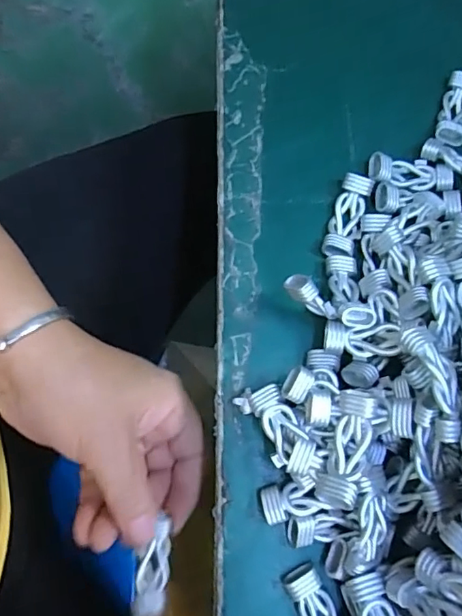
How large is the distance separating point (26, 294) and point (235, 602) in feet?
0.55

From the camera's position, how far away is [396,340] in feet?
0.74

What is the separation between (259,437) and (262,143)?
0.15 meters

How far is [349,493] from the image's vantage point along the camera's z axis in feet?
0.64

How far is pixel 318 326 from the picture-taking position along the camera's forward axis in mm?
245

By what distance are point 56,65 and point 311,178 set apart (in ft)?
3.46

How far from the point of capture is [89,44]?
113.8cm

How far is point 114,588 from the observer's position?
41.4 centimetres

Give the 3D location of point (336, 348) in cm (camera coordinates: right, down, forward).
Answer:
(4.8, 1.8, 23.4)

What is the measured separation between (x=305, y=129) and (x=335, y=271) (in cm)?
8.3

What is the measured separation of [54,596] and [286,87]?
398 mm

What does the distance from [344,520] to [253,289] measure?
112 millimetres

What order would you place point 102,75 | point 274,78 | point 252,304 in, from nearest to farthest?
point 252,304 → point 274,78 → point 102,75

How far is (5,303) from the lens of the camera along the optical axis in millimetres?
249

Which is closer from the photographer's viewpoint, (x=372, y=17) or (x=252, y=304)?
(x=252, y=304)

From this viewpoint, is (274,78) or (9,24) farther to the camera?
(9,24)

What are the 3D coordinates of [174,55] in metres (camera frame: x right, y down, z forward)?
(-0.126, -0.567, 1.174)

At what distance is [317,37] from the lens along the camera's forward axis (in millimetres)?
291

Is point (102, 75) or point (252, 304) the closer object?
point (252, 304)

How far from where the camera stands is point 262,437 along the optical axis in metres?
0.24

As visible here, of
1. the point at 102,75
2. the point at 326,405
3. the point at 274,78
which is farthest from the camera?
the point at 102,75

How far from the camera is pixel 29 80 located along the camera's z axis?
1.13 meters

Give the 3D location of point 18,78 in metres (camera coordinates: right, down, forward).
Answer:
(-0.453, -0.490, 1.134)
